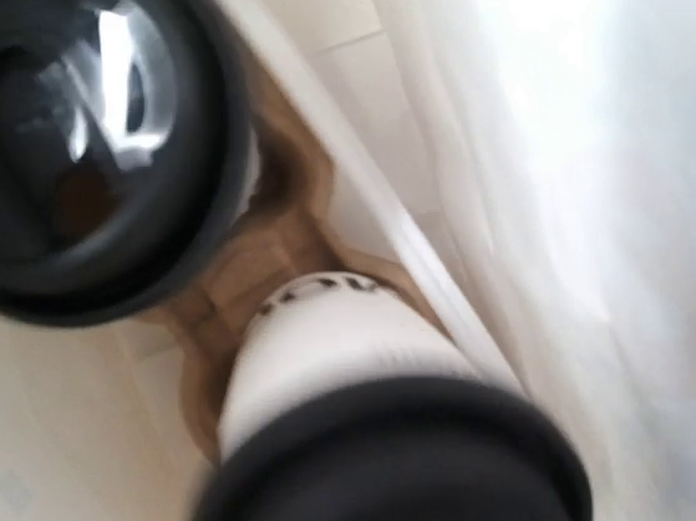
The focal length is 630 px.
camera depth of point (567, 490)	9.7 cm.
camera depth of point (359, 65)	26.0 cm.
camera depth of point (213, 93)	12.9 cm.
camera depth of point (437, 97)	25.4 cm.
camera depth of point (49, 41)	12.3 cm.
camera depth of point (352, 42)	25.9 cm.
